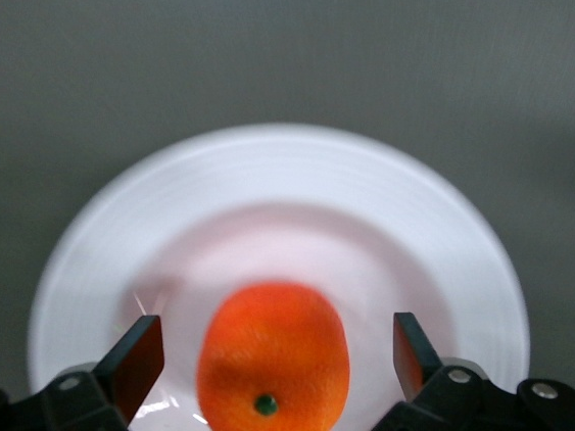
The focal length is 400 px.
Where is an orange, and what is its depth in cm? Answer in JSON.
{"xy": [273, 369], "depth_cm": 14.5}
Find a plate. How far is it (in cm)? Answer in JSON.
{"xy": [325, 208], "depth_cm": 17.6}
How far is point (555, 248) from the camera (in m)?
0.199
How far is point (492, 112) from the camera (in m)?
0.187
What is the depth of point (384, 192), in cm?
17.1
